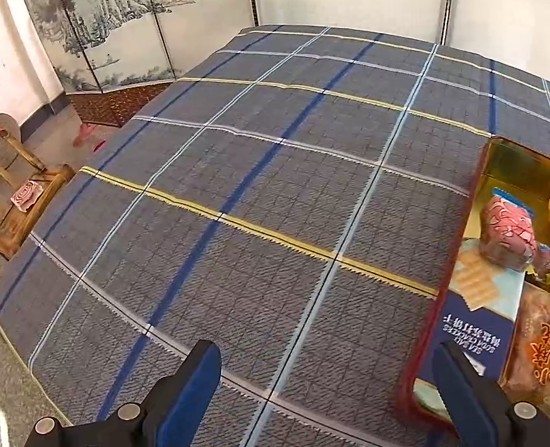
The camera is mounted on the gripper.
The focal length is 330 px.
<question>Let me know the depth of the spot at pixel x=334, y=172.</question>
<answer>approx. 29cm</answer>
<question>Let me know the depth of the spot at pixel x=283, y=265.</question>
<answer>approx. 23cm</answer>
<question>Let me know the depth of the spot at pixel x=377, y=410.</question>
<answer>approx. 16cm</answer>
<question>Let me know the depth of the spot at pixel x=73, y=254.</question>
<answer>approx. 28cm</answer>
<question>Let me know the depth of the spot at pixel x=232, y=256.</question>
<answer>approx. 25cm</answer>
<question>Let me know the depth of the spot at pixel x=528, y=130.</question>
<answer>approx. 30cm</answer>
